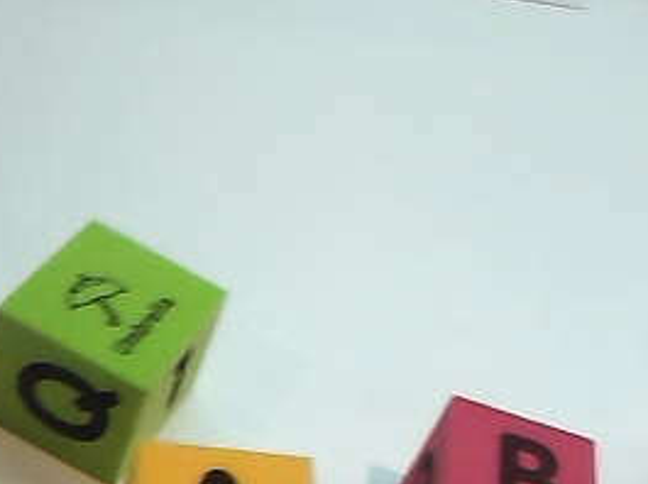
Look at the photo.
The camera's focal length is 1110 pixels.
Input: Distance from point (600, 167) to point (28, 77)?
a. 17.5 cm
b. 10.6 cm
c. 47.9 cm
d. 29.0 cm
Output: d.
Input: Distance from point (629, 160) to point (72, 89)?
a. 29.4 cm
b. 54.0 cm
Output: a.
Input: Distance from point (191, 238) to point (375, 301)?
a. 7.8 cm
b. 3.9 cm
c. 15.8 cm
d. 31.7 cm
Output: a.
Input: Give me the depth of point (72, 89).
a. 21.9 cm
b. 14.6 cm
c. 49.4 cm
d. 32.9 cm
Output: c.
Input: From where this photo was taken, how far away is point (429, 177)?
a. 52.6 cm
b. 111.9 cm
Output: a.
